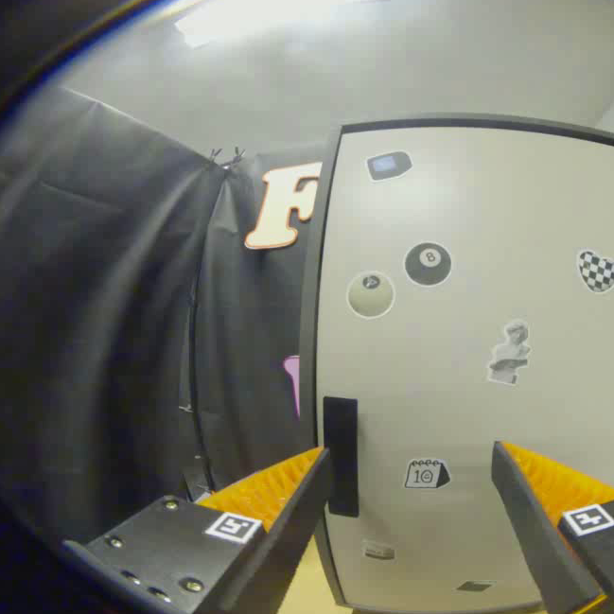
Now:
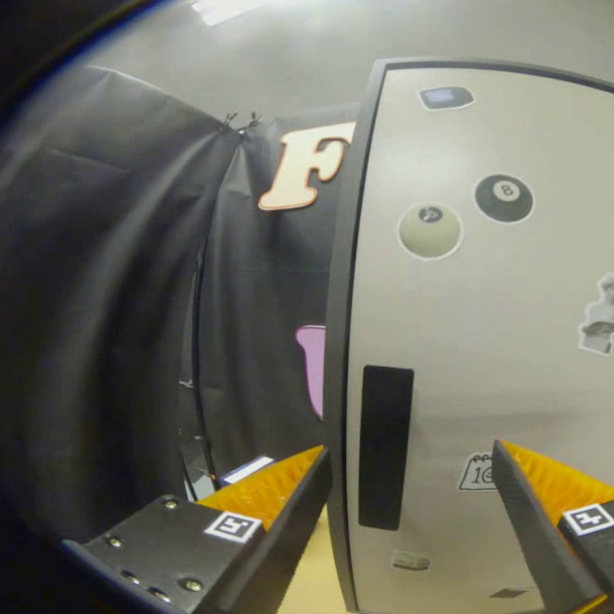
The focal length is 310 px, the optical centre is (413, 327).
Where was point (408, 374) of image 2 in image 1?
[353, 403]
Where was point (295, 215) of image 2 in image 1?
[279, 253]
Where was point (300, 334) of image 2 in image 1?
[287, 363]
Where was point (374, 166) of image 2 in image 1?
[330, 235]
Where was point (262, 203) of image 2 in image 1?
[248, 242]
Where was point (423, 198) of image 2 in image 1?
[366, 267]
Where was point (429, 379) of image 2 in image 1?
[372, 407]
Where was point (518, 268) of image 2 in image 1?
[439, 321]
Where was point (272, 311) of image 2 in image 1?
[262, 342]
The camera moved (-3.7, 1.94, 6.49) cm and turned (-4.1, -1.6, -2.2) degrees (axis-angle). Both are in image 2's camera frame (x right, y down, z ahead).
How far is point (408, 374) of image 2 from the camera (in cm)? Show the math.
Match in image 1: (353, 403)
Lens distortion: too large to triangulate
Estimated depth ≈ 18.8 cm
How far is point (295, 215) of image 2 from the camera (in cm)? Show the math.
Match in image 1: (279, 253)
Lens distortion: too large to triangulate
Estimated depth ≈ 65.6 cm
